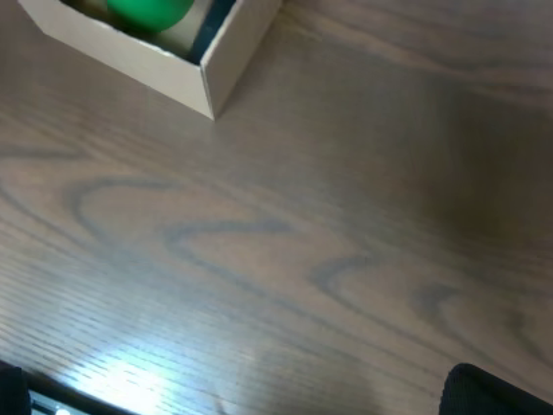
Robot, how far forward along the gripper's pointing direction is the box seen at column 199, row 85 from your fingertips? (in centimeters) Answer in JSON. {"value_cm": 29.0}
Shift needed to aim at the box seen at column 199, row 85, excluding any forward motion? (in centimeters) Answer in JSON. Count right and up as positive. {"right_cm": -2.8, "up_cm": 4.0}
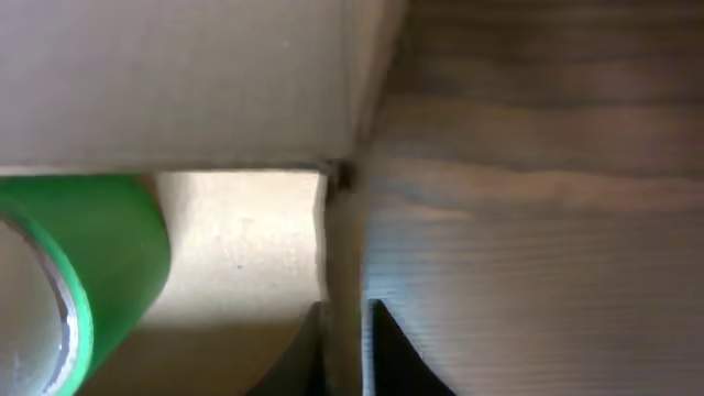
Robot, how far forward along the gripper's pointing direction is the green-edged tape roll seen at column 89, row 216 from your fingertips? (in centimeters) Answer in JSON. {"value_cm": 3.0}
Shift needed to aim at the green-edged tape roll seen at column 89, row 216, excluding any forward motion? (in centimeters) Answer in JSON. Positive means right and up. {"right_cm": -8.5, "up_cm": 1.7}
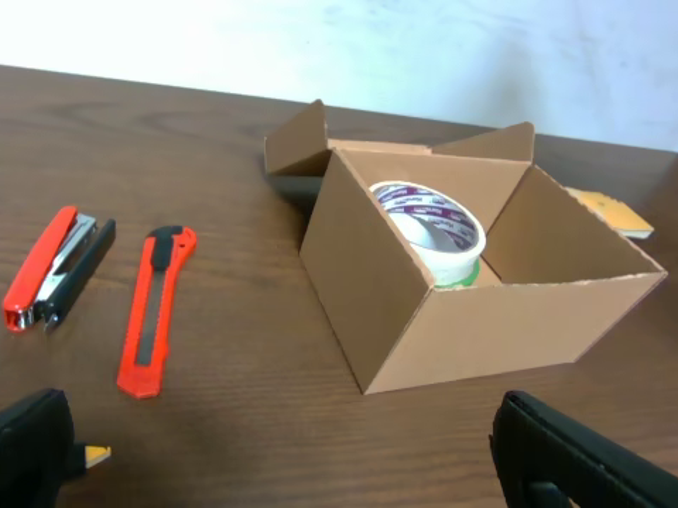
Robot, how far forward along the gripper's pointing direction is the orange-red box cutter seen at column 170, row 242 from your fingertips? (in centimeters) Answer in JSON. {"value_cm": 23.9}
